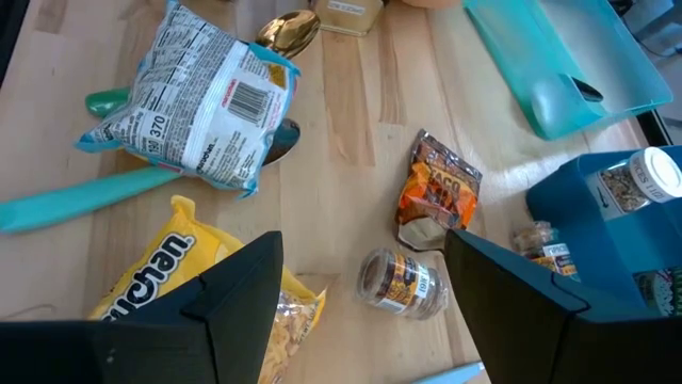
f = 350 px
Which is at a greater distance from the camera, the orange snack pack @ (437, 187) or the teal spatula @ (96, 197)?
the orange snack pack
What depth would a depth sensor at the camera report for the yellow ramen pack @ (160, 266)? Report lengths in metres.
0.184 metres
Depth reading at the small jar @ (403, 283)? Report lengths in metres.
0.235 metres
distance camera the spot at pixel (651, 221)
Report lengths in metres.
0.427 metres
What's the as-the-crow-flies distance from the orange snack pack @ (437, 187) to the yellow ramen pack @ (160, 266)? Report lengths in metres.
0.221 metres
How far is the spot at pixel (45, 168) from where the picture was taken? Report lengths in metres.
0.221 metres
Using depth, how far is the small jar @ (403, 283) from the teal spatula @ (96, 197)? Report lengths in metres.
0.205 metres
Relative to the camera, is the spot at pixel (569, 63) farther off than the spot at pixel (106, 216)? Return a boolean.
true
